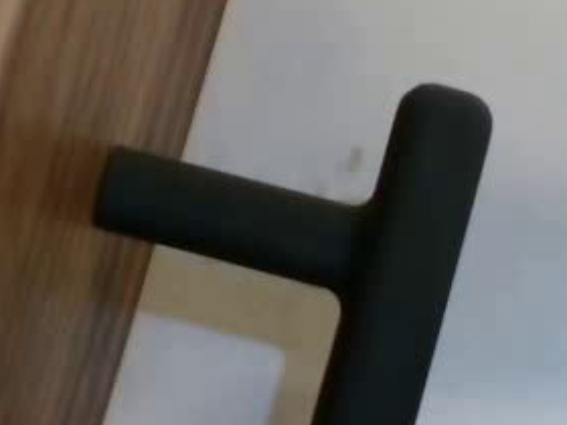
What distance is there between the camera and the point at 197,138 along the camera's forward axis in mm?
262

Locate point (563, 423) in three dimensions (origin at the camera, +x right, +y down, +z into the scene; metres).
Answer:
(0.056, 0.042, 0.241)

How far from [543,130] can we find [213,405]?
0.291ft

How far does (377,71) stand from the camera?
0.859 feet

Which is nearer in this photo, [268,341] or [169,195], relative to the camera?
[169,195]

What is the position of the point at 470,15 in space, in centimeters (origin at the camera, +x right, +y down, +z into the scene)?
(4.0, -4.2, 26.3)

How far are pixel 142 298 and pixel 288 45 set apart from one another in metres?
0.063

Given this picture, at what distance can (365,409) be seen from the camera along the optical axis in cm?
16.3

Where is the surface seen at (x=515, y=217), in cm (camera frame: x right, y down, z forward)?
(4.8, 0.1, 25.2)

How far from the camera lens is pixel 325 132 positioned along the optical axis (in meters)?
0.260

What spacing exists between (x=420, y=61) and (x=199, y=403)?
0.086m

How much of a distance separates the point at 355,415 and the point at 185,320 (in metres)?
0.096

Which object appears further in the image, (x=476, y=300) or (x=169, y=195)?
(x=476, y=300)

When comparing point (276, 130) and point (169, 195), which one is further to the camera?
point (276, 130)

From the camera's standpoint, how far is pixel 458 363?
246mm

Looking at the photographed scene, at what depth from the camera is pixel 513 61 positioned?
0.851ft

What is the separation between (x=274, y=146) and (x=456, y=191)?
0.317 feet

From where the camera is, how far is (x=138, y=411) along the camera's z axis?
9.83 inches

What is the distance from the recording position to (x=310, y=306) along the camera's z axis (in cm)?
25.2

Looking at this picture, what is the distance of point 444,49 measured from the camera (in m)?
0.262
